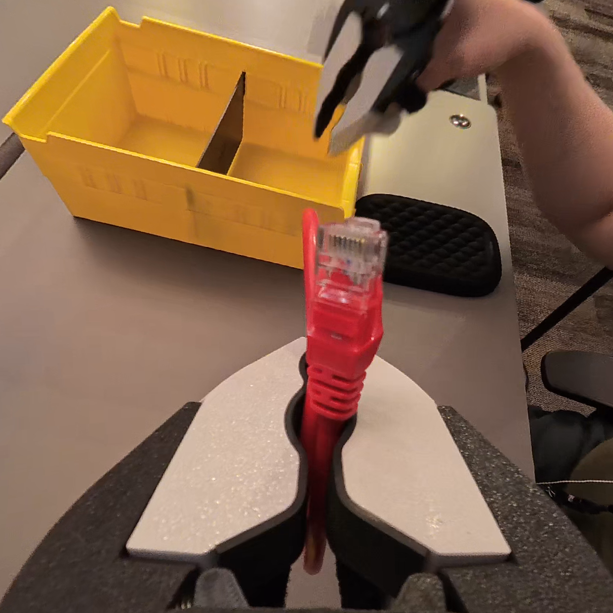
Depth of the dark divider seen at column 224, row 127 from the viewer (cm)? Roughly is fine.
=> 45 cm
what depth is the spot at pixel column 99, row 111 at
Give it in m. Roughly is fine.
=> 0.47 m
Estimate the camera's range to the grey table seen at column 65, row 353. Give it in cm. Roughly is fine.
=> 35 cm
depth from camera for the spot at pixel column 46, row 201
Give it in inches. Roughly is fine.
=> 18 in
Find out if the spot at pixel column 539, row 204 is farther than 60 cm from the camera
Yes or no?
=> no
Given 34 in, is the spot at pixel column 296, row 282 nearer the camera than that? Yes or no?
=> yes
